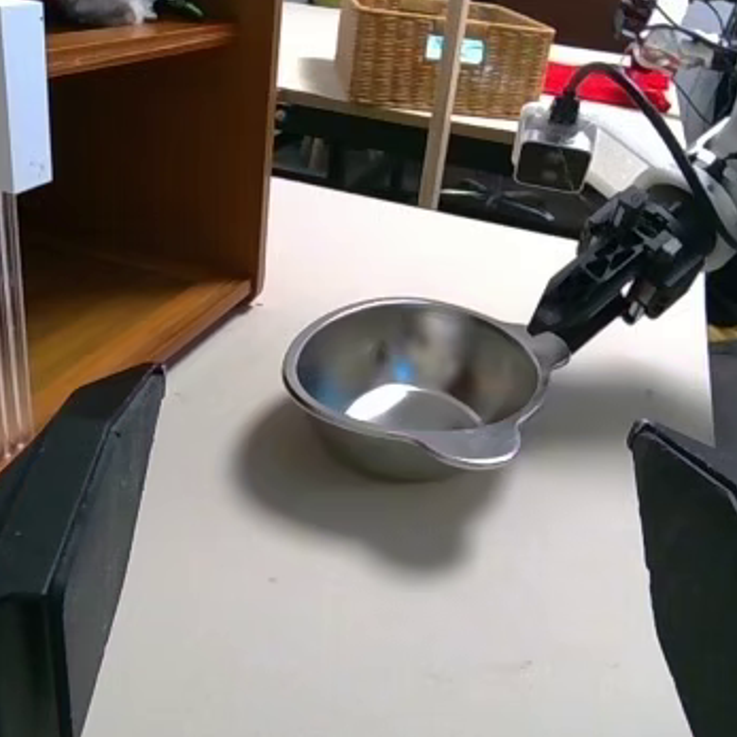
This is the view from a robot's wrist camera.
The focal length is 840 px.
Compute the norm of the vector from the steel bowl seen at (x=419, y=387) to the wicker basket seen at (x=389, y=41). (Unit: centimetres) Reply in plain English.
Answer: As the crow flies, the steel bowl seen at (x=419, y=387) to the wicker basket seen at (x=389, y=41) is 87.0 cm.
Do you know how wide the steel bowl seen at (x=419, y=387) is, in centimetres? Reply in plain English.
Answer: To fit around the steel bowl seen at (x=419, y=387), the fingers should spread 11.2 cm.
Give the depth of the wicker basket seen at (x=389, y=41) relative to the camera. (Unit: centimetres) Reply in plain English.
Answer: The distance from the camera to the wicker basket seen at (x=389, y=41) is 118.3 cm.
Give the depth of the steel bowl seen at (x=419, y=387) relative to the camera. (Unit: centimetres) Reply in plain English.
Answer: From the lens, the steel bowl seen at (x=419, y=387) is about 44.6 cm away.
